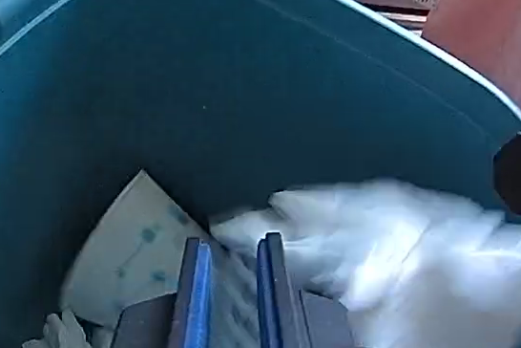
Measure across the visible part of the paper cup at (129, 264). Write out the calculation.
Actual size ≈ 6.6 cm
Opposite edges: (89, 322), (174, 201)
Size in pixels = sqrt((174 - 89)^2 + (322 - 201)^2) = 148 px
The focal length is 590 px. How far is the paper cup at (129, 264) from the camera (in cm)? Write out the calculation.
Distance = focal length * actual size / size in pixels = 590 * 6.6 / 148 = 26.3 cm
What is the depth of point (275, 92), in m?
0.22
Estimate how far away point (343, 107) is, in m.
0.21
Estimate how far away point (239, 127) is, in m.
0.24
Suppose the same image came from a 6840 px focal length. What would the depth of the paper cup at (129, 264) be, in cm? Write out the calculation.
Distance = focal length * actual size / size in pixels = 6840 * 6.6 / 148 = 305.0 cm
